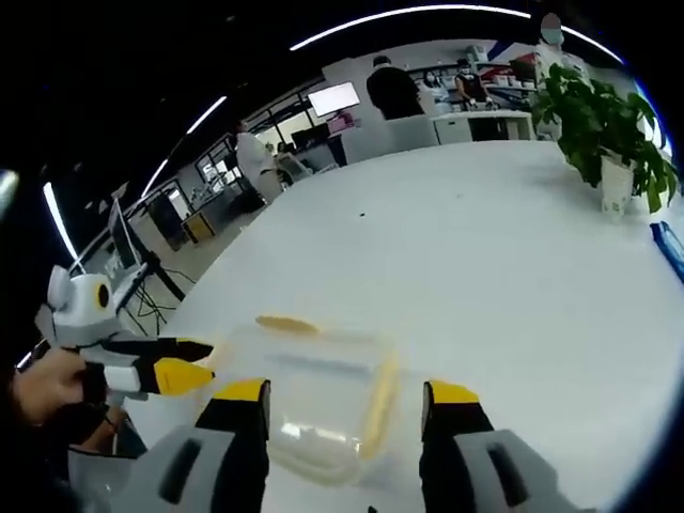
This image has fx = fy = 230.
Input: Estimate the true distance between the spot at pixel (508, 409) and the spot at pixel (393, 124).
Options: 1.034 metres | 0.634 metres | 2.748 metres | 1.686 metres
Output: 1.034 metres
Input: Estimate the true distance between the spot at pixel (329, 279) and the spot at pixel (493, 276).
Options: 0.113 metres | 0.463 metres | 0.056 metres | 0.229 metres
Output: 0.229 metres
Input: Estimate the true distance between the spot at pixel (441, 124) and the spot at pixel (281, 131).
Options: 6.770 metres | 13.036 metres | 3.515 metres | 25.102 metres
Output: 3.515 metres
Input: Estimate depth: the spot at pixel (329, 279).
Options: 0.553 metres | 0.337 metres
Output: 0.337 metres
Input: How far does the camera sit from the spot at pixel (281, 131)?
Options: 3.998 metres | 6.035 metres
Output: 3.998 metres
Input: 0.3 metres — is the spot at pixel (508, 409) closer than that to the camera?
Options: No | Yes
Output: Yes
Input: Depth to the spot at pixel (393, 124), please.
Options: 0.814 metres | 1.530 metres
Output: 0.814 metres
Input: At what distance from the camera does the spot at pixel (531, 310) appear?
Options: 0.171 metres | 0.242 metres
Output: 0.171 metres
